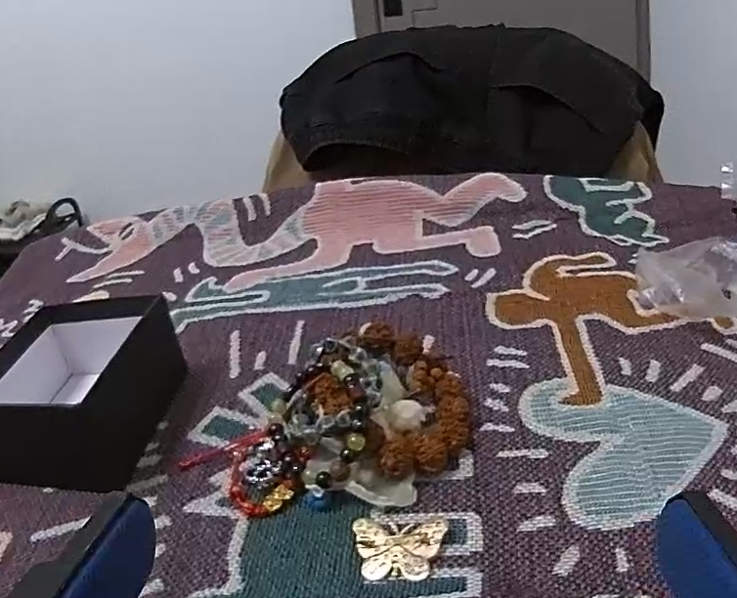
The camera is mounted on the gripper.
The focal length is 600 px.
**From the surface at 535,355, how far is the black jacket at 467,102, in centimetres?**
48.2 cm

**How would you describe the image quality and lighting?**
Slightly soft and grainy, with indoor lighting.

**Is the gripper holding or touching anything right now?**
No, the gripper's jaws are open and hold nothing.

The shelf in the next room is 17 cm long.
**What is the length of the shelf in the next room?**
17 cm

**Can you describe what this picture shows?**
A pile of beaded jewelry, a gold butterfly ornament, an open black box and a clear plastic bag lie on a purple cloth with cartoon-like figures, with dark clothing draped over a chair behind.

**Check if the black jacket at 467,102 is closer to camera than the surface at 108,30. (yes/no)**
yes

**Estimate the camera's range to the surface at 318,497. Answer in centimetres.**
26.8 cm

